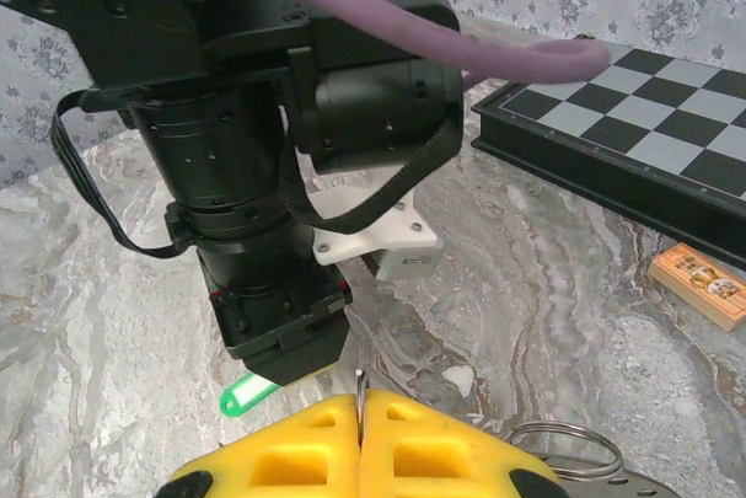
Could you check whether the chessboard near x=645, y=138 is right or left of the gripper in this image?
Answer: right
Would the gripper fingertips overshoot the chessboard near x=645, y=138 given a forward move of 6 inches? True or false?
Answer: false
